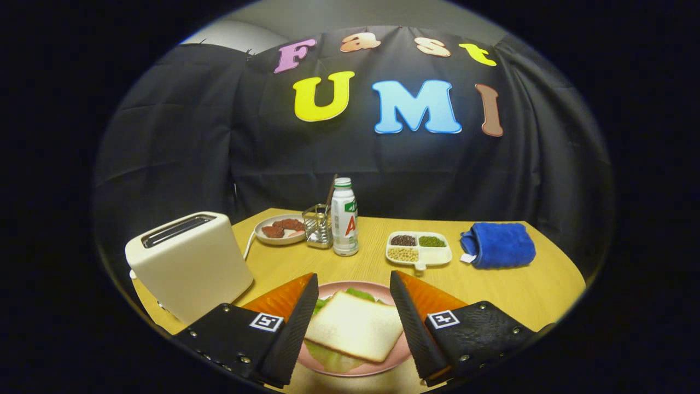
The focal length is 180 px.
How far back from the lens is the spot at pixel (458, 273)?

30.2 centimetres

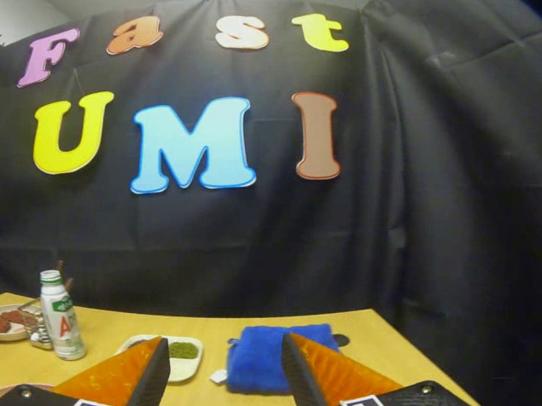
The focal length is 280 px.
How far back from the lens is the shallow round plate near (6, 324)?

35.7 centimetres

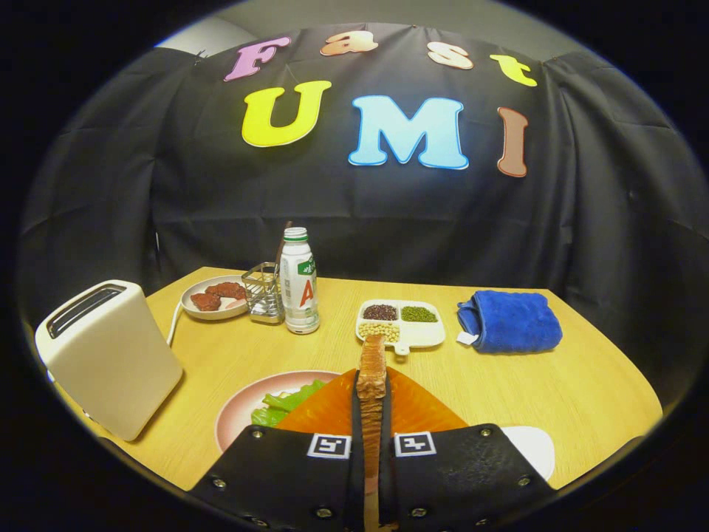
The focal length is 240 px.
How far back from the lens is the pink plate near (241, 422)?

18.8 centimetres

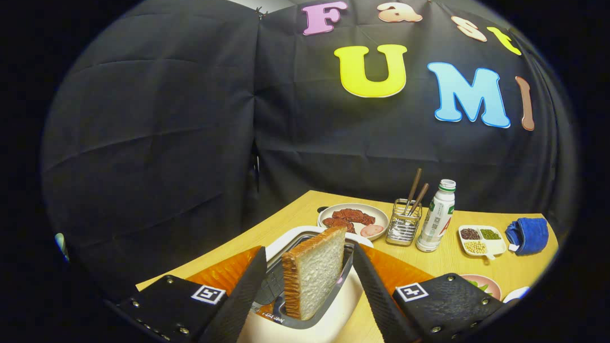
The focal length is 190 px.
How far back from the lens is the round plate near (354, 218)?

50.8 centimetres

